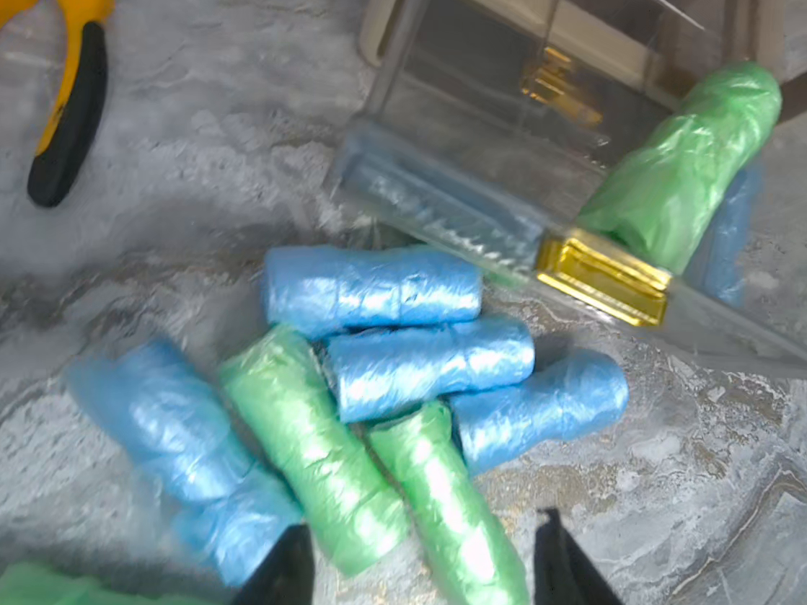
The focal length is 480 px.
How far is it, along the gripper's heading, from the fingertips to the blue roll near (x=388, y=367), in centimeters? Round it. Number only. 12
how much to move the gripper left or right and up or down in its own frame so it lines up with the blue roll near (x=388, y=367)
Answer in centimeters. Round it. left: 2, down: 4
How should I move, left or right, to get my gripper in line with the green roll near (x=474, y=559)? right
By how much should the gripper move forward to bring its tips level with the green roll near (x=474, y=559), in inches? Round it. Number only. 3
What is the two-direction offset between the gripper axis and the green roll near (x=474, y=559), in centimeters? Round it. right: 2, down: 12
